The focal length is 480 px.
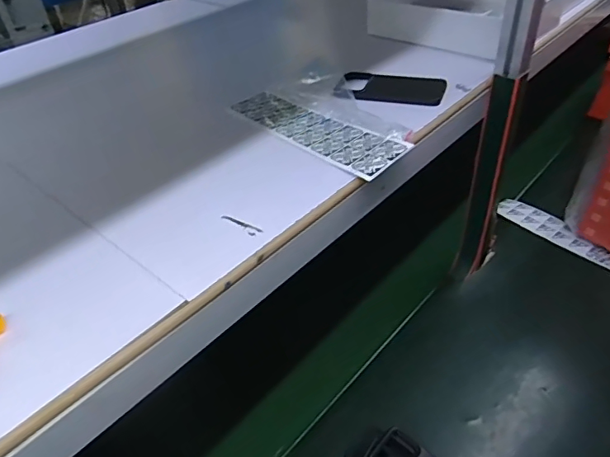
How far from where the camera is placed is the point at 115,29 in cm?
127.7

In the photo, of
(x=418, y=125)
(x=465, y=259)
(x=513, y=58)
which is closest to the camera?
(x=418, y=125)

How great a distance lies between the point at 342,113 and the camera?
2.285 ft

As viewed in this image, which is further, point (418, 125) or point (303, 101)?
point (303, 101)

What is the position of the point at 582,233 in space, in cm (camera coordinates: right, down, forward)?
(64.0, 1.2, 110.0)

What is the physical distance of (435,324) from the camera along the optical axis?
913 millimetres

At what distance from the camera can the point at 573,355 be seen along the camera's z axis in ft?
3.27

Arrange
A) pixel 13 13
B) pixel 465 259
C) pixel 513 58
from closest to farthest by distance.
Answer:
pixel 513 58, pixel 465 259, pixel 13 13

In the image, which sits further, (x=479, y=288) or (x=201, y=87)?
(x=201, y=87)

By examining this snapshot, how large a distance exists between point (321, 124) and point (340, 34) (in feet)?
2.83

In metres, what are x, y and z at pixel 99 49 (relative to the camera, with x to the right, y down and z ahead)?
(-0.533, -0.464, 1.259)

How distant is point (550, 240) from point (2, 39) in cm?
211.4

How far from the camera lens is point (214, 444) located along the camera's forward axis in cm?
85.0

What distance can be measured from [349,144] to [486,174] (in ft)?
1.21

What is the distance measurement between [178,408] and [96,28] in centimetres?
100.9

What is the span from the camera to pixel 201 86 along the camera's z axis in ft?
4.76

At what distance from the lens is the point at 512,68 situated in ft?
2.44

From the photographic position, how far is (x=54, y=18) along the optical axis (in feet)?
6.19

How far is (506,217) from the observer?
1168 millimetres

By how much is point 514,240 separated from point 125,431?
886 millimetres

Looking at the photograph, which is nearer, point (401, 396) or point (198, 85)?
point (401, 396)

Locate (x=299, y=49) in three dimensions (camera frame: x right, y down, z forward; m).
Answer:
(-0.017, -0.554, 1.493)

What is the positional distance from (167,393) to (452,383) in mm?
502
